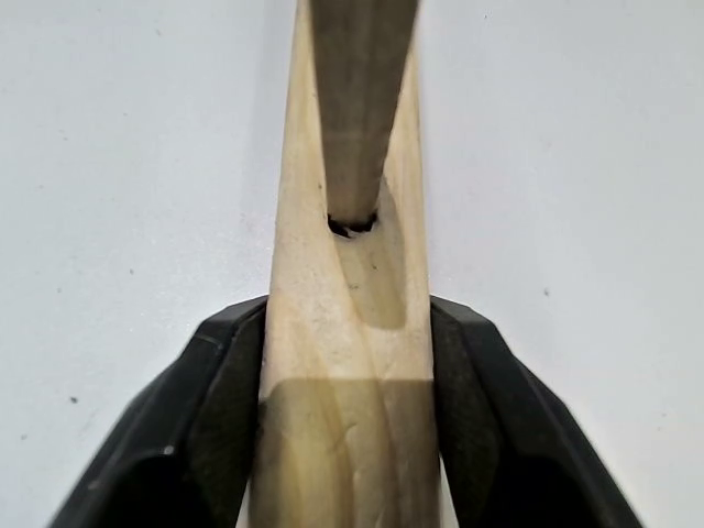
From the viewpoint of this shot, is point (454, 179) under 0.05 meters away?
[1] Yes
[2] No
2
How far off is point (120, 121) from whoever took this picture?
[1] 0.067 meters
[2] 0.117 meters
2
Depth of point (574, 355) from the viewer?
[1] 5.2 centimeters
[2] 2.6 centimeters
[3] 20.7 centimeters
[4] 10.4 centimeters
4
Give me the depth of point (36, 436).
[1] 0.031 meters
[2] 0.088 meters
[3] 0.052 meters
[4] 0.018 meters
2
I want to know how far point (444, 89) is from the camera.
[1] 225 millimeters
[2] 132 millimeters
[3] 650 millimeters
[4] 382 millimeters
2
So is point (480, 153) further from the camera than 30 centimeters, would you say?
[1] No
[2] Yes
1
